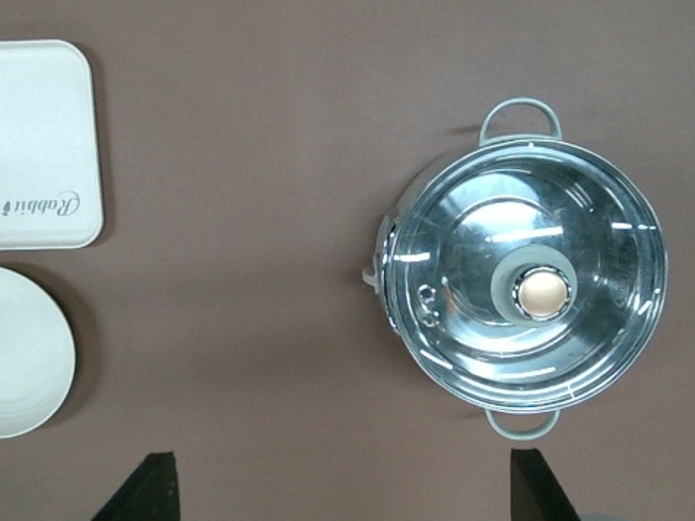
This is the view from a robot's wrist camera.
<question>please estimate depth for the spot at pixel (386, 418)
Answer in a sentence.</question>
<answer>The estimated depth of the spot at pixel (386, 418) from the camera is 646 mm.</answer>
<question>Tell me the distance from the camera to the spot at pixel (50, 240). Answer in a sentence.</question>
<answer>The spot at pixel (50, 240) is at a depth of 645 mm.</answer>
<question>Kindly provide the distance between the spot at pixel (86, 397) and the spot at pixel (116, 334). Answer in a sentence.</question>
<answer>The distance separating the spot at pixel (86, 397) and the spot at pixel (116, 334) is roughly 85 mm.</answer>
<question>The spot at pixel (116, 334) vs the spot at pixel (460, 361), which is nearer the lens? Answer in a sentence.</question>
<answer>Of the spot at pixel (116, 334) and the spot at pixel (460, 361), the lower depth value goes to the spot at pixel (460, 361).</answer>
